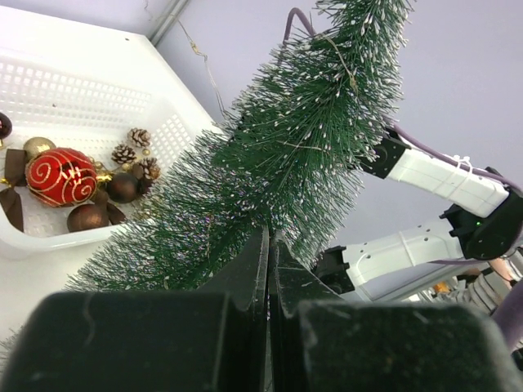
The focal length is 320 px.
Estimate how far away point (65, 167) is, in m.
0.390
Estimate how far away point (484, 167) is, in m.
0.694
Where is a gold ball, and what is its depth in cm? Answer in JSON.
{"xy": [35, 146], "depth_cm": 40.8}
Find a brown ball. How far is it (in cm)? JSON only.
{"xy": [87, 216], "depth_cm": 39.3}
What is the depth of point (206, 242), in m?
0.164
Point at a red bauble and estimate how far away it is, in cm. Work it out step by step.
Position in the image: (60, 175)
Opposite edges: (56, 149), (66, 205)
Apparent size = √((66 − 56)² + (205 − 149)²) = 57 px
Real size ≈ 7.1 cm
Depth = focal length × real size ÷ apparent size = 320 × 7.1 ÷ 57 = 39.9 cm
